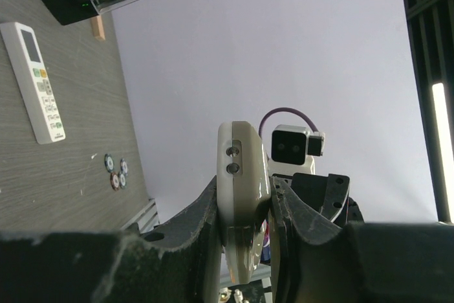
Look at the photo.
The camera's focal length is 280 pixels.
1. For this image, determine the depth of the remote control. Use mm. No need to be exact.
111 mm
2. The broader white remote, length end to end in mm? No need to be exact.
149 mm
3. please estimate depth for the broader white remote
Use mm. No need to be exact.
345 mm
